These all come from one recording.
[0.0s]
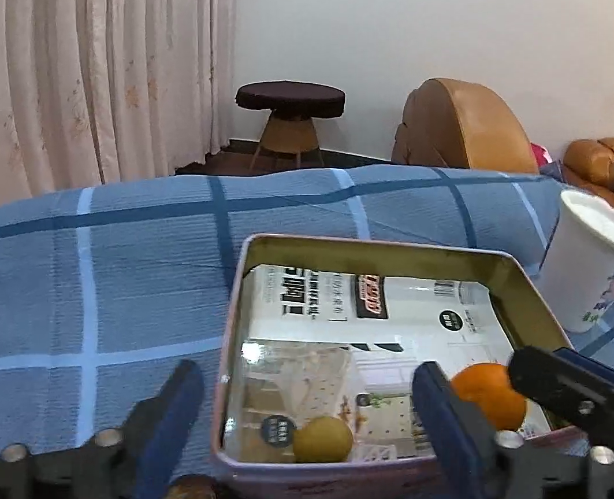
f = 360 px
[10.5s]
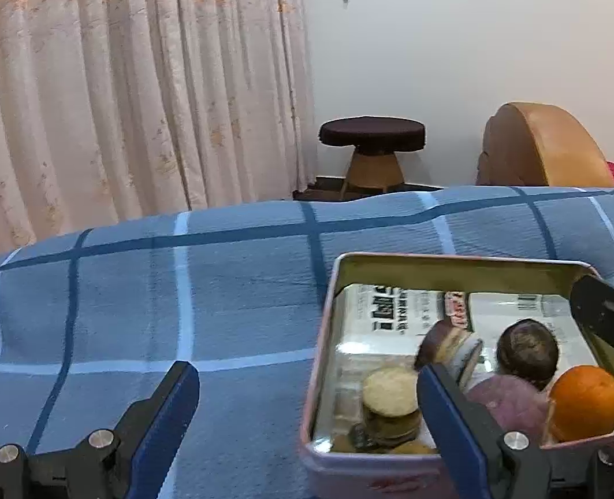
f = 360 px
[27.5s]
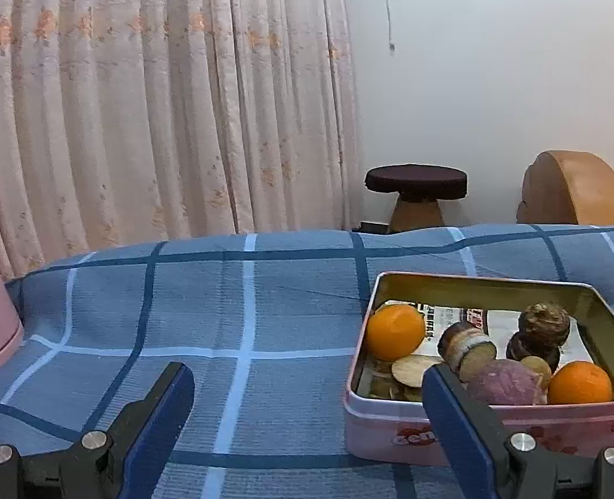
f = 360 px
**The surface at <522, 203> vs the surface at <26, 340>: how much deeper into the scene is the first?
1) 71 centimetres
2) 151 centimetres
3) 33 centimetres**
2) 151 centimetres

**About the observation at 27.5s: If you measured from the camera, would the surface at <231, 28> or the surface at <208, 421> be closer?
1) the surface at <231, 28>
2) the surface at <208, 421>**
2) the surface at <208, 421>

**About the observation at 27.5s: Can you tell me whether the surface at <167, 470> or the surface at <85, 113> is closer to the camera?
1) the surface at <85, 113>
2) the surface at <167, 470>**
2) the surface at <167, 470>

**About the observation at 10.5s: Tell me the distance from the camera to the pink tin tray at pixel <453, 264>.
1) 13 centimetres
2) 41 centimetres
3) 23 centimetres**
3) 23 centimetres

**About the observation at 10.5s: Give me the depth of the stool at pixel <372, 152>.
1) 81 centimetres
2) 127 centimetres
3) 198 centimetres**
3) 198 centimetres

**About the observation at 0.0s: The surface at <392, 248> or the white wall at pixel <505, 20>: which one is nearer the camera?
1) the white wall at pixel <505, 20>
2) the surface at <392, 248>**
2) the surface at <392, 248>

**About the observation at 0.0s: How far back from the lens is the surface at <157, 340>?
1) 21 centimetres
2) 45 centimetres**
1) 21 centimetres

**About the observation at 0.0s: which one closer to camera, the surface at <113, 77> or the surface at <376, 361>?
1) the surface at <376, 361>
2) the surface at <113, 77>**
1) the surface at <376, 361>

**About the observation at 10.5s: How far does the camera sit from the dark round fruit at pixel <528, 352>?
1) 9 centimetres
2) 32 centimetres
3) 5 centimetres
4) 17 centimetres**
4) 17 centimetres

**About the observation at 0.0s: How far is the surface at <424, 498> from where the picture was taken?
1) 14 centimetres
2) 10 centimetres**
1) 14 centimetres

